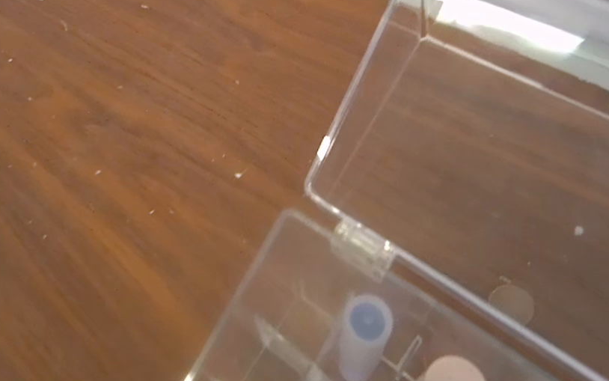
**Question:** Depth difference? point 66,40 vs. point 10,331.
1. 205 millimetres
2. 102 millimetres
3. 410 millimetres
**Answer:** 2

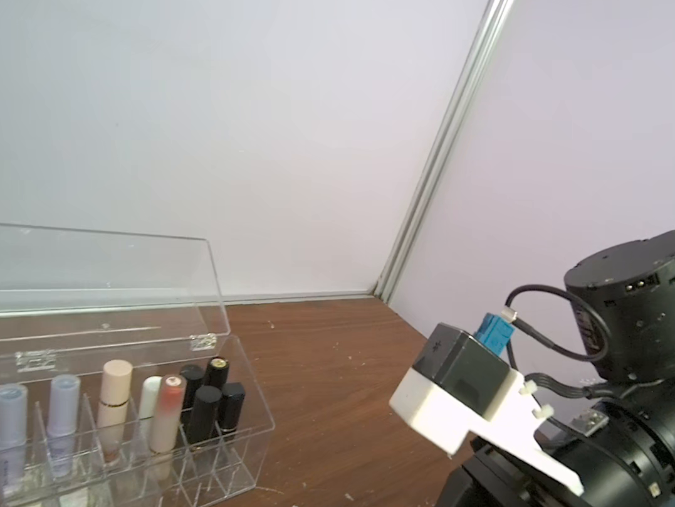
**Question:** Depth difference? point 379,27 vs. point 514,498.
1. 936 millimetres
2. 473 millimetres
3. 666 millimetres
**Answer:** 2

